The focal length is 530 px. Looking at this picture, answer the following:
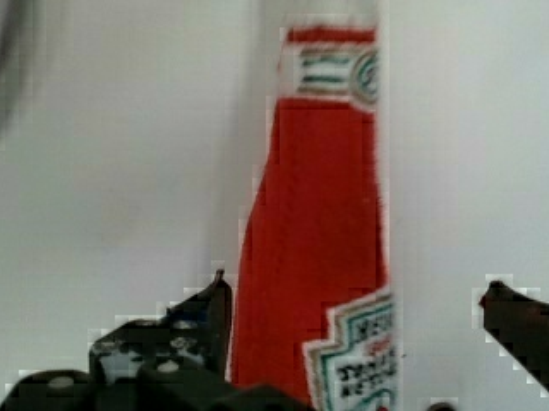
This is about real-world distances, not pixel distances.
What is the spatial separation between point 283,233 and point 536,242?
0.109 meters

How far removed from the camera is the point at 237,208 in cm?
21.2

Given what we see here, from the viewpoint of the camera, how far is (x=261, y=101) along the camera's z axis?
0.711 feet

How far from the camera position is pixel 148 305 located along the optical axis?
20.5cm

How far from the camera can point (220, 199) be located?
0.697ft

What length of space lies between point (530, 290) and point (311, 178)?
10.4 cm

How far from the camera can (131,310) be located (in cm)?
20.5

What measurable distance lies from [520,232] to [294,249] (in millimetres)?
101

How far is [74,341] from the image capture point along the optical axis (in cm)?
20.2

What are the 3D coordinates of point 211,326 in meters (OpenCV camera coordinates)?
(-0.015, 0.028, 0.123)

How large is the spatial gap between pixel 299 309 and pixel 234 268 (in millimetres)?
48

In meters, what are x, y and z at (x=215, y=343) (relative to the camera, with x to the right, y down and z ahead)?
(-0.013, 0.031, 0.118)

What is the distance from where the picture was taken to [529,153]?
21.9 centimetres

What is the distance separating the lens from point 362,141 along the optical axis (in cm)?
17.6

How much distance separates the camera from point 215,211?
0.212 meters

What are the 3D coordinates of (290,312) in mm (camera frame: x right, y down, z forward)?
(5, 34, 168)

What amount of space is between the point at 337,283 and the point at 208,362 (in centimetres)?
6.8
